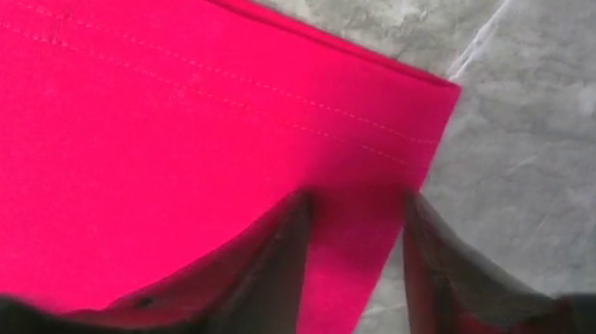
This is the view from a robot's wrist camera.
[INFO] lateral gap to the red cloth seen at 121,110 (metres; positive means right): -0.059
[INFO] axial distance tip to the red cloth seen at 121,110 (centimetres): 1.1
